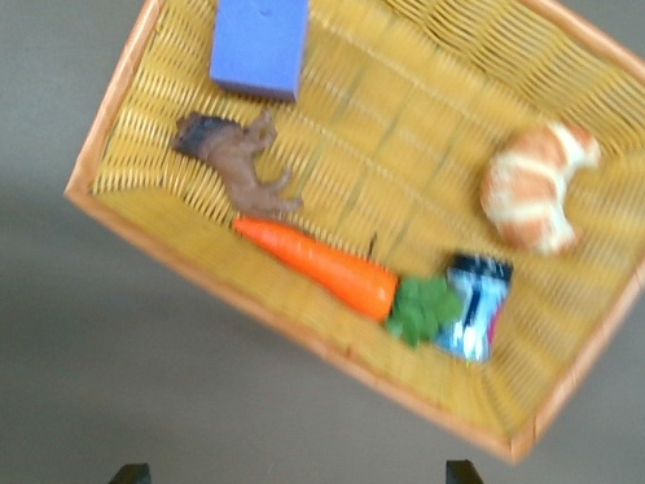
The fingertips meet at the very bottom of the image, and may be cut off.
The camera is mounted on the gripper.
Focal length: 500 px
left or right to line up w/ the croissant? Right.
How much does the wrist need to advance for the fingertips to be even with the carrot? 9.2 in.
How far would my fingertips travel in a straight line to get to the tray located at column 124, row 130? 11.2 in.
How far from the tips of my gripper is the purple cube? 11.1 in.
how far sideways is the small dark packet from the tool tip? 4.7 in right.
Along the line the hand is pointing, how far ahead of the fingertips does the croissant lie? 8.2 in.
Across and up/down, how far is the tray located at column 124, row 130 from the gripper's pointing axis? 5.2 in left / 5.8 in up.
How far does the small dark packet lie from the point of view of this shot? 14.8 in.
